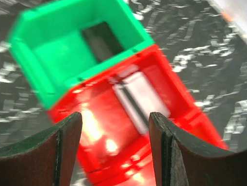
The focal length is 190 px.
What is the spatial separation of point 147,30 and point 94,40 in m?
0.112

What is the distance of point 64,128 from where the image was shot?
108 millimetres

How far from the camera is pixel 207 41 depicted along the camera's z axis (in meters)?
0.406

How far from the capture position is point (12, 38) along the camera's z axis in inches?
10.68

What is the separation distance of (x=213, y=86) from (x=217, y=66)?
4.7cm

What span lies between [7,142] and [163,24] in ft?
1.141

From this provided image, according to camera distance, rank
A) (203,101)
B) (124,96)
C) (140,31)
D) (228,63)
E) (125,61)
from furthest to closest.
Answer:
1. (228,63)
2. (203,101)
3. (124,96)
4. (140,31)
5. (125,61)

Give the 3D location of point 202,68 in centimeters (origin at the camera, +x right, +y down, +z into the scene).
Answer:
(16.0, -5.0, 38.5)

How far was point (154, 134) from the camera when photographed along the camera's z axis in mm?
129

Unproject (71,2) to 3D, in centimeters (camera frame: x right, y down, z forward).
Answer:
(-7.4, -12.9, 27.3)

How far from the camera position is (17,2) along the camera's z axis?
13.24 inches

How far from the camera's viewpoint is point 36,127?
11.47 inches

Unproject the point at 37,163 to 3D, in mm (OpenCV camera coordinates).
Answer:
(-32, 26, 70)

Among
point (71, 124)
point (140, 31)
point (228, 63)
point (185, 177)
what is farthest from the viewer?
point (228, 63)

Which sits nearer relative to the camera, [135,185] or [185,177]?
[185,177]

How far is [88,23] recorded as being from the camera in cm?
34.0

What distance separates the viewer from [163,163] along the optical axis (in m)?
0.103

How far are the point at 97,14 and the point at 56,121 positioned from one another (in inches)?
7.62

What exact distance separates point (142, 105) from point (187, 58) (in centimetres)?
14.4

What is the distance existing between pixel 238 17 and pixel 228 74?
0.150 metres

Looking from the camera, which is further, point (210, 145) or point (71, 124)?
point (71, 124)

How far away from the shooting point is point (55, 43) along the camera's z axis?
1.075ft

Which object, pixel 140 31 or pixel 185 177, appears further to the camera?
pixel 140 31
